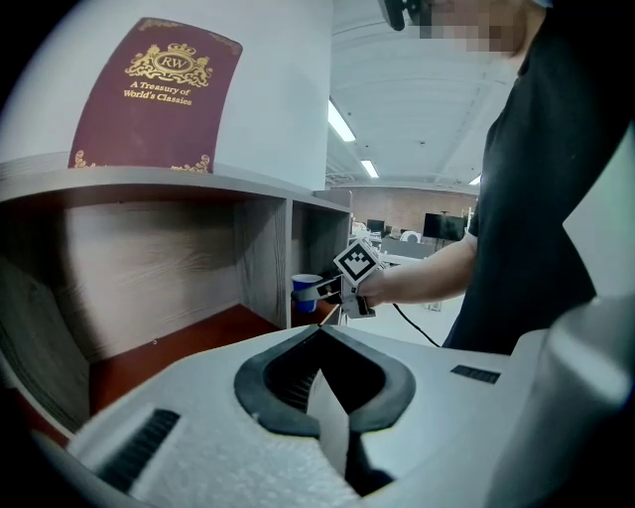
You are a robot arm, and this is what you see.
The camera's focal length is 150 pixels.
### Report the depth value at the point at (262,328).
9.0 in

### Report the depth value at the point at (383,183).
167.4 in

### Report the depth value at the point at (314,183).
18.2 in

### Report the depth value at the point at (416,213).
159.5 in

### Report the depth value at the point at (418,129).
72.1 in

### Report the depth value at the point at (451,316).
71.3 in

